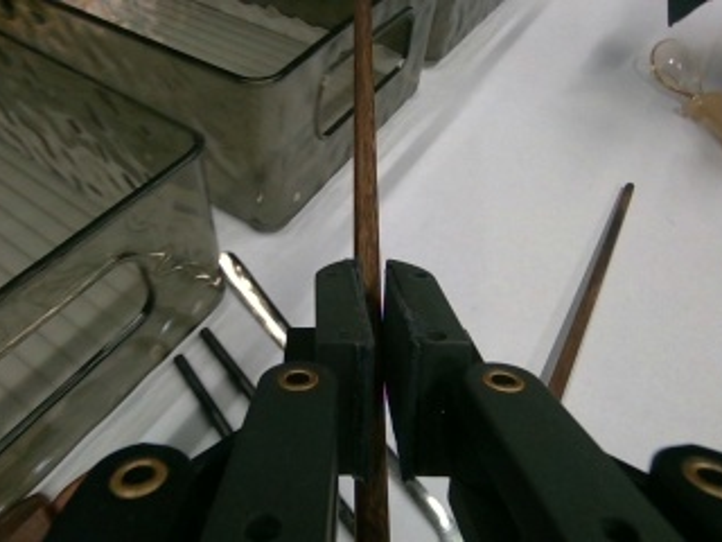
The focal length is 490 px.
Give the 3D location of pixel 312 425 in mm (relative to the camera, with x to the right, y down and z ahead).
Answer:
(-6, 19, 61)

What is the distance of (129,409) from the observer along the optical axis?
0.547ft

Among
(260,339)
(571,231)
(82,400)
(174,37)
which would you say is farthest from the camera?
(174,37)

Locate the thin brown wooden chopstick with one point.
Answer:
[366, 147]

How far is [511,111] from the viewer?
0.299 meters

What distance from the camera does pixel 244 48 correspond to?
311mm

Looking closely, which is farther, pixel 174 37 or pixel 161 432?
pixel 174 37

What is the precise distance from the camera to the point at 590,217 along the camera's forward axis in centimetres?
25.0

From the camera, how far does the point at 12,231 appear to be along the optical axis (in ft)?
0.671

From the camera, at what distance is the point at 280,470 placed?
0.054 m

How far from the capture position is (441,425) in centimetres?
7.9

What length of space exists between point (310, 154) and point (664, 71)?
262 mm

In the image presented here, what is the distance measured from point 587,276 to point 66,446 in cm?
21.8

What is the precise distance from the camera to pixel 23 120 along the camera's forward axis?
0.205 meters

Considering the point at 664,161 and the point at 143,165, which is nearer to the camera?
the point at 143,165

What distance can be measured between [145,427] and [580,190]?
232 millimetres

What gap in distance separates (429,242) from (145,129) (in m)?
0.131

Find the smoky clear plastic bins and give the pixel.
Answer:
[301,102]

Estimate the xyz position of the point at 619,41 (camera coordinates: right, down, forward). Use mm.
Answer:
(184, -164, 362)
